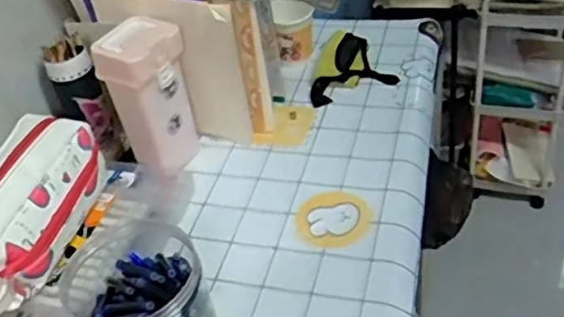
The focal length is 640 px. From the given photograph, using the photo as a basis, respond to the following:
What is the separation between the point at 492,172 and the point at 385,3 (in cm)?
56.4

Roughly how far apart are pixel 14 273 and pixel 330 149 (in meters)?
0.381

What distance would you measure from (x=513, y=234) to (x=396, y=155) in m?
1.186

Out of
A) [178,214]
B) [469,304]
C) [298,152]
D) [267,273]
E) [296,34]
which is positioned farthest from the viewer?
[469,304]

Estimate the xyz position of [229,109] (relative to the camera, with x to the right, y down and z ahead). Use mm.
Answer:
(-64, -60, 784)

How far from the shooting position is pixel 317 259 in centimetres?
64.7

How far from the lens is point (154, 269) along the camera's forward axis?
0.494 meters

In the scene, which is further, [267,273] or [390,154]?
[390,154]

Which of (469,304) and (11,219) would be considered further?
(469,304)

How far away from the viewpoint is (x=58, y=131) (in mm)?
637

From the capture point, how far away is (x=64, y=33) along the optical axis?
29.16 inches

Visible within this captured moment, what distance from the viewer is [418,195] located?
713 millimetres

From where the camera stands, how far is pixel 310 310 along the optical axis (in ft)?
1.979

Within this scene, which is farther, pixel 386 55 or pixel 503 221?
pixel 503 221

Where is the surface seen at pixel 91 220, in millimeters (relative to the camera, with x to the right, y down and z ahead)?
(-191, 62, 650)

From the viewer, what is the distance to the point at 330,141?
0.791m

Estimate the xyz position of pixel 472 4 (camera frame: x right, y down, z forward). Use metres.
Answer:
(0.431, -0.349, 1.427)

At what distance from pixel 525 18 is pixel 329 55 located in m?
0.713

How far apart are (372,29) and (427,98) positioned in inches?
7.48

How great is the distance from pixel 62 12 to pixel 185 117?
0.619 ft

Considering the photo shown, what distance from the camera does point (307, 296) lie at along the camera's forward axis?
616mm

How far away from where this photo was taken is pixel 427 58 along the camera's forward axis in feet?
3.009

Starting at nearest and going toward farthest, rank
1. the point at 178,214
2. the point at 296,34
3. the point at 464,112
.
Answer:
the point at 178,214
the point at 296,34
the point at 464,112
